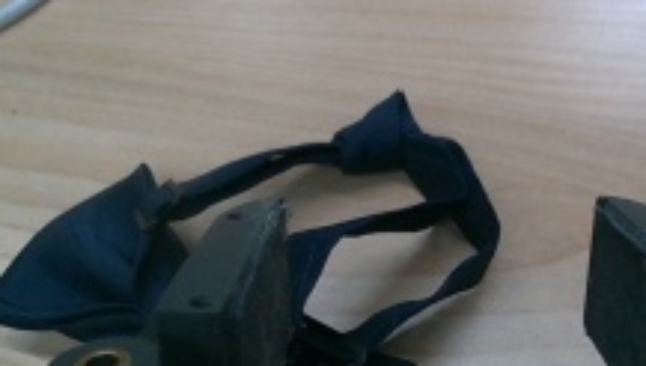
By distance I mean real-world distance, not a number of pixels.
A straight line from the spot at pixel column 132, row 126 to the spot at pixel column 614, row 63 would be 15.0 cm long.
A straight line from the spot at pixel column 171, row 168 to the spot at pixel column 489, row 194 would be 9.5 cm long.
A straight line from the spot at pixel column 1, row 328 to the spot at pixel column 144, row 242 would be 4.8 cm long.
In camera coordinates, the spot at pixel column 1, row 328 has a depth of 17.9 cm.
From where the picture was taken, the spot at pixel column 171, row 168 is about 20.0 cm away.
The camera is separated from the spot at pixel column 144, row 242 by 16.8 cm.
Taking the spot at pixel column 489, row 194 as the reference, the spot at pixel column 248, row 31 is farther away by 5.6 cm.
